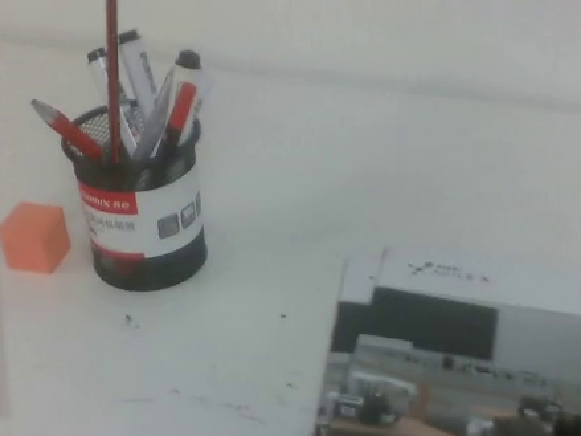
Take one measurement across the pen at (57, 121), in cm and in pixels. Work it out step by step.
Actual size ≈ 5.8 cm
Edge pixels: (32, 101), (101, 157)
Size in pixels = √((101 − 32)² + (157 − 101)²) = 89 px
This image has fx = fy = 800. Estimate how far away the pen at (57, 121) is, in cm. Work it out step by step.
Distance from the camera = focal length × actual size / size in pixels = 800 × 5.8 / 89 = 52.1 cm
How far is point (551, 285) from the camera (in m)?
0.525
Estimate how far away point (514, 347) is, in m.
0.484
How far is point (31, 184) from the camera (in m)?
0.685
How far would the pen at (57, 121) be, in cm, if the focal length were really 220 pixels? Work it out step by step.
Distance from the camera = focal length × actual size / size in pixels = 220 × 5.8 / 89 = 14.3 cm
